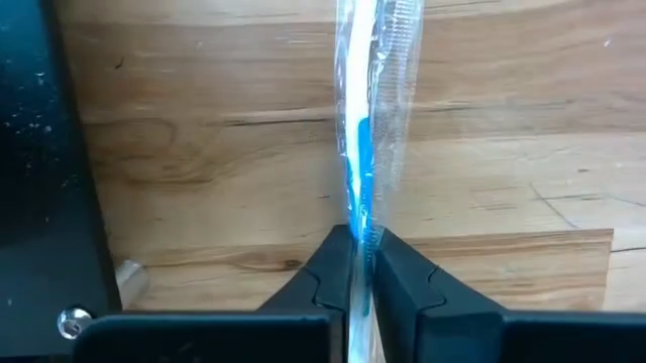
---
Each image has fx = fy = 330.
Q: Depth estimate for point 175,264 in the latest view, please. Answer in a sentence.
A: Measured from the camera, point 175,264 in the latest view is 10.1 centimeters away.
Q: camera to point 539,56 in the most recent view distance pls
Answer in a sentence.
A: The distance from the camera to point 539,56 in the most recent view is 8.3 centimeters.
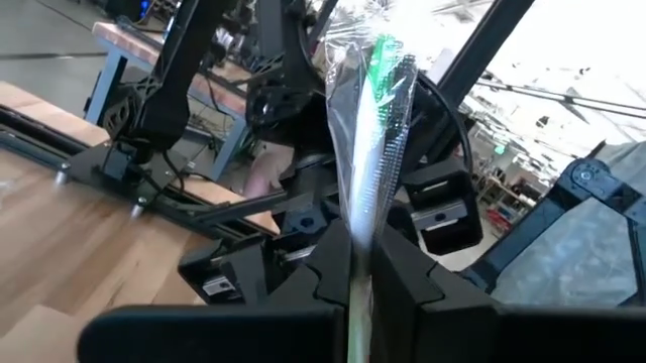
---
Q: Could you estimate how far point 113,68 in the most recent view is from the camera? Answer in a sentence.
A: The camera is separated from point 113,68 in the most recent view by 133.2 centimeters.
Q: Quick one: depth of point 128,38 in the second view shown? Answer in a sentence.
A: The distance from the camera to point 128,38 in the second view shown is 126.5 centimeters.
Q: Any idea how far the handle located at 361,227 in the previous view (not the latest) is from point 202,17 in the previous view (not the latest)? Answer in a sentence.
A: The distance separating the handle located at 361,227 in the previous view (not the latest) and point 202,17 in the previous view (not the latest) is roughly 6.9 centimeters.
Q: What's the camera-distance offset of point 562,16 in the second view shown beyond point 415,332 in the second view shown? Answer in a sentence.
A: Taking point 415,332 in the second view shown as the reference, point 562,16 in the second view shown is farther away by 340.5 centimeters.
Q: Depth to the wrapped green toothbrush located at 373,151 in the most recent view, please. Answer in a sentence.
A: The range from the camera to the wrapped green toothbrush located at 373,151 in the most recent view is 9.4 centimeters.
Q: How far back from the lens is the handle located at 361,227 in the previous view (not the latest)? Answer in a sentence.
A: The handle located at 361,227 in the previous view (not the latest) is at a depth of 8.9 centimeters.
